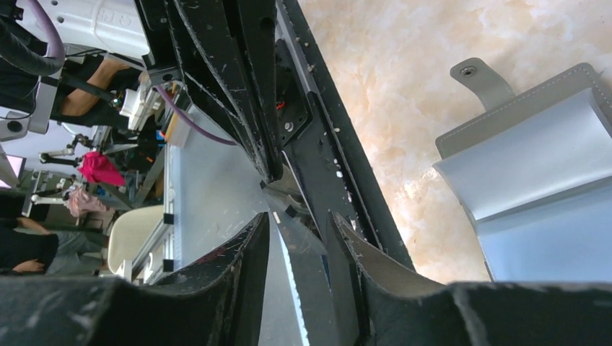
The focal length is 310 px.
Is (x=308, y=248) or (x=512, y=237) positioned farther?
(x=308, y=248)

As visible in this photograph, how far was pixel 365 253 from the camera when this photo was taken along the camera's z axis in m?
0.09

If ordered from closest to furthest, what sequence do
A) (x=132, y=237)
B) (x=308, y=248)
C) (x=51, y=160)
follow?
(x=308, y=248)
(x=132, y=237)
(x=51, y=160)

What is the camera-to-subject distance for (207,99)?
0.19 metres

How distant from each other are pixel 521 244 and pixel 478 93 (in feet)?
0.40

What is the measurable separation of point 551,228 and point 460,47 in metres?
0.17

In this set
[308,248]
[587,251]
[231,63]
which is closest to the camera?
[231,63]

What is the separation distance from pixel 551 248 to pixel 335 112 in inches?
10.61

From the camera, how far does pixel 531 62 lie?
0.749 feet

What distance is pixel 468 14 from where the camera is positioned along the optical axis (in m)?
0.28

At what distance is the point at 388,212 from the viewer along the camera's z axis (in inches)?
11.90

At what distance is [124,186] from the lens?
328.7 cm

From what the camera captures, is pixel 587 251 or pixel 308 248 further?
pixel 308 248

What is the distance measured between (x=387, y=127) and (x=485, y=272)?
0.529 feet

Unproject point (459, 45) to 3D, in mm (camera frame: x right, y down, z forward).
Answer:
(137, -116, 277)

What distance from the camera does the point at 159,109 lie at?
132.0cm

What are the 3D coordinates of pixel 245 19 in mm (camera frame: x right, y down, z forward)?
(-29, -73, 145)

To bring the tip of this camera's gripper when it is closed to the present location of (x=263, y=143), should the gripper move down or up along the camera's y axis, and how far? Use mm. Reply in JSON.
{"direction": "up", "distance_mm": 38}

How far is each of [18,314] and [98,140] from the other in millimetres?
3302

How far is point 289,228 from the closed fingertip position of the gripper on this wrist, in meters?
0.26

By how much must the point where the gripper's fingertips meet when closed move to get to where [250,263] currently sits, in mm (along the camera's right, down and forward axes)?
(-12, 5, -58)

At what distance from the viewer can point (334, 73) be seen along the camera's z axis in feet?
1.34

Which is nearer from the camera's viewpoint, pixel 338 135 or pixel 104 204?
pixel 338 135

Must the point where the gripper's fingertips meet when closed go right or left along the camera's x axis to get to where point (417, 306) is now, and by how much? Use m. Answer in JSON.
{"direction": "right", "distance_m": 0.019}

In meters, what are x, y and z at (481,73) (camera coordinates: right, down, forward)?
(0.141, -0.082, 0.250)

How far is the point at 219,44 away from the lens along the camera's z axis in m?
0.14

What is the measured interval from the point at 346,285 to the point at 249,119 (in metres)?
0.10
